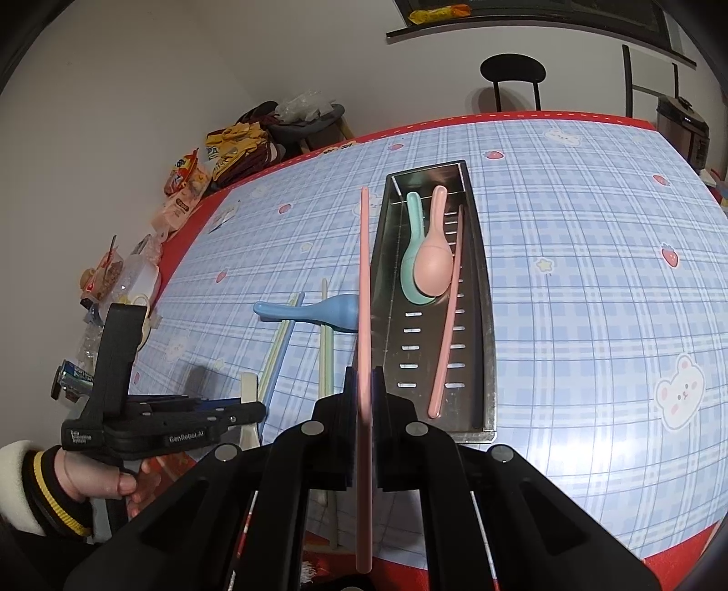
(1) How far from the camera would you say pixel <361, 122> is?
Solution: The depth is 1.130 meters.
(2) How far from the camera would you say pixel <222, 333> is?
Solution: The depth is 0.343 meters.
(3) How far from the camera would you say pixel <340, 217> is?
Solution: The depth is 0.377 meters.
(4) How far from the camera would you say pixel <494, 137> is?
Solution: The depth is 0.352 meters.
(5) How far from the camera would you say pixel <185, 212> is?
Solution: The depth is 0.762 meters.
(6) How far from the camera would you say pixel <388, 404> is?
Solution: The depth is 0.095 meters.
